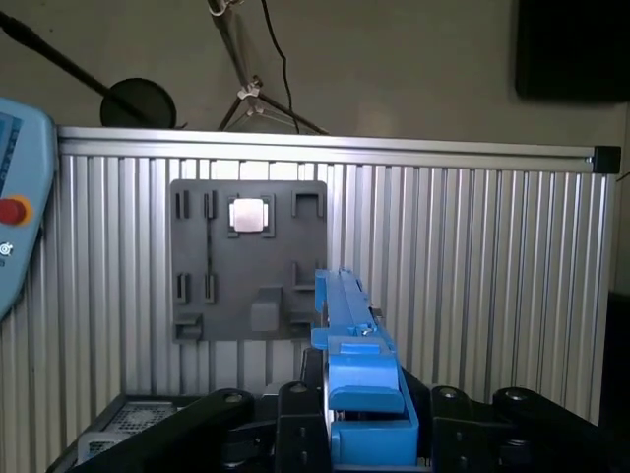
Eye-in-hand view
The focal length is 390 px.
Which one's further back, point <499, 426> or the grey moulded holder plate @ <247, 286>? grey moulded holder plate @ <247, 286>
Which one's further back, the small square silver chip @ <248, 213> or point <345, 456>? small square silver chip @ <248, 213>
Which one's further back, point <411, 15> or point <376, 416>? point <411, 15>
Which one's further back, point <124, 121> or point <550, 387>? point <124, 121>
